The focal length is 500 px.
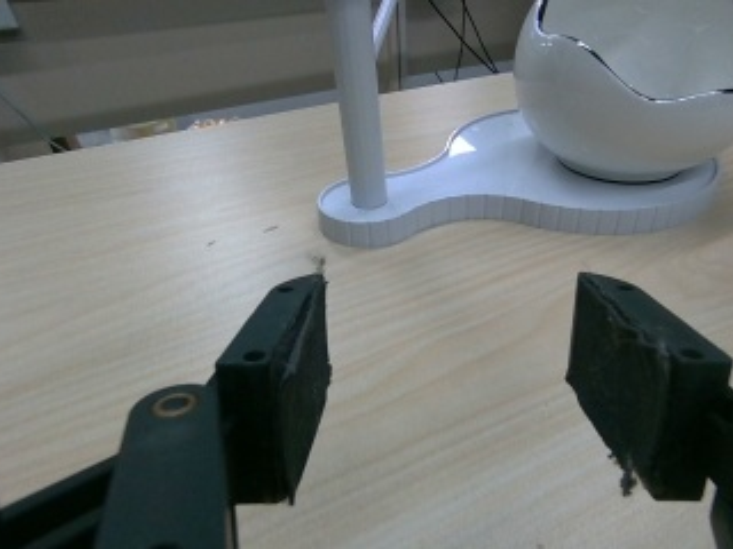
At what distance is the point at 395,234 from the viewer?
264mm

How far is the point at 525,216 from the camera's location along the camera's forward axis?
266mm

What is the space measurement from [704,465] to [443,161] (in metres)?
0.265

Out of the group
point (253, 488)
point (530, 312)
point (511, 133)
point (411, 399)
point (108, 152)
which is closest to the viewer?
point (253, 488)

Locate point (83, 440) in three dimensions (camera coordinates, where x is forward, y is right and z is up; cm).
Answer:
(18.0, -9.7, -5.7)

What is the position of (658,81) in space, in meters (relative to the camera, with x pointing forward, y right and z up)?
(0.291, 0.181, 0.120)

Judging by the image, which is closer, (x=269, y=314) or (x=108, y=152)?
(x=269, y=314)

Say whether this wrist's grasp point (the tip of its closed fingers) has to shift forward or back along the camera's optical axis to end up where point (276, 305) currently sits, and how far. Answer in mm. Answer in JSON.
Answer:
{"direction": "back", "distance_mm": 24}

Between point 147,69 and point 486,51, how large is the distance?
0.960 m

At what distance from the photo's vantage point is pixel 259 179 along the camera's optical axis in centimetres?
34.8

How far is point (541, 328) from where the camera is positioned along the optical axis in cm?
20.4

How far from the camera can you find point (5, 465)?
0.174 metres

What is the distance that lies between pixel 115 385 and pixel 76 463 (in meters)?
0.035

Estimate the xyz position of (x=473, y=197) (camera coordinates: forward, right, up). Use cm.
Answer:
(27.3, 6.0, 4.3)

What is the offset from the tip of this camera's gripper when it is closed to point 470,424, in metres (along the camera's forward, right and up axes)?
(0.057, 0.016, -0.044)

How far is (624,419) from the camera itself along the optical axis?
0.080 metres

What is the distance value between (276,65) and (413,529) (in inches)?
58.95

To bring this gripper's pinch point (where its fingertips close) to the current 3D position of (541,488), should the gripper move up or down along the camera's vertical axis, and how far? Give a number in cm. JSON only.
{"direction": "down", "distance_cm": 5.8}

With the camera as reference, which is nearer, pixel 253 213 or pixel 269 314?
pixel 269 314

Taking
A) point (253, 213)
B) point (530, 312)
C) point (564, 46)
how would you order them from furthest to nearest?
1. point (253, 213)
2. point (564, 46)
3. point (530, 312)

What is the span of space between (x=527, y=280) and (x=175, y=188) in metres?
0.242

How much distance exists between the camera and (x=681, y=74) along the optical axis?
0.281 metres

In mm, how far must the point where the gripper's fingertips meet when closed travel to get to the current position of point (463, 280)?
127

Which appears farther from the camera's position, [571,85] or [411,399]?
[571,85]

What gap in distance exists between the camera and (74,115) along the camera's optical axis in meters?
1.390

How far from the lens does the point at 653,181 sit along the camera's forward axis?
26.3 cm

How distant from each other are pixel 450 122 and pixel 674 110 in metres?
0.218
